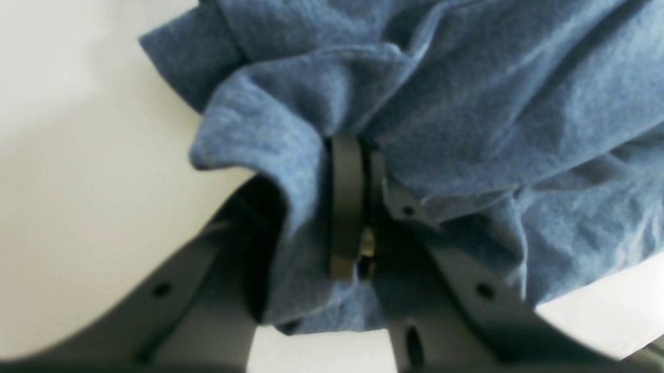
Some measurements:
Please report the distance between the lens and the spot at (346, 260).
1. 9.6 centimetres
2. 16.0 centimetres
1.
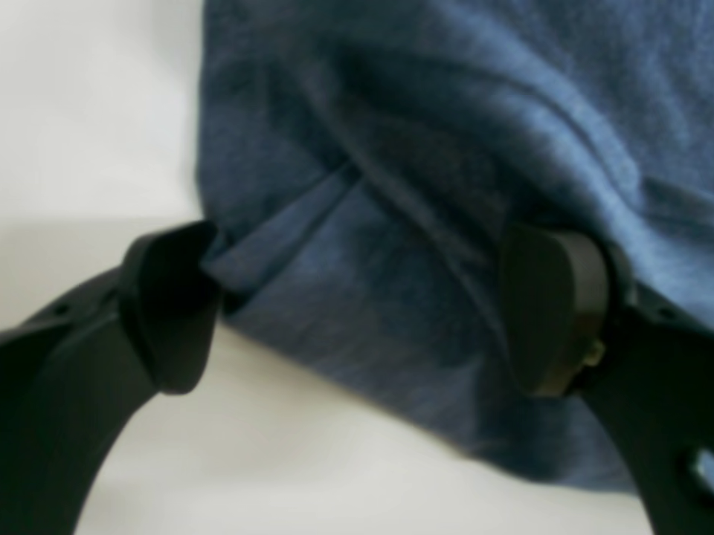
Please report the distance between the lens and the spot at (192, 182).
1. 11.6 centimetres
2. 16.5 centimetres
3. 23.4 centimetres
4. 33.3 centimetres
1.
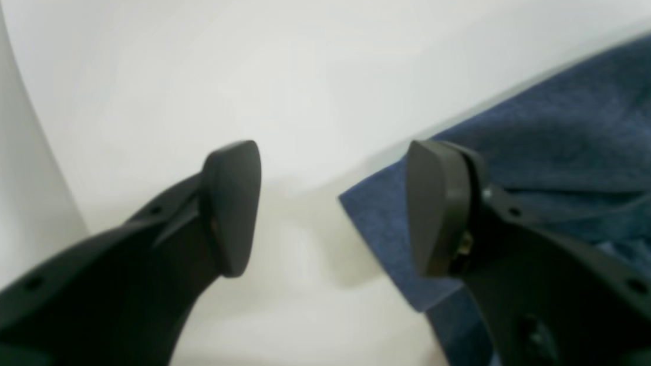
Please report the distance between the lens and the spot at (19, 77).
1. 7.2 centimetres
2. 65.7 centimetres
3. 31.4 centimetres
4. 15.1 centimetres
3.
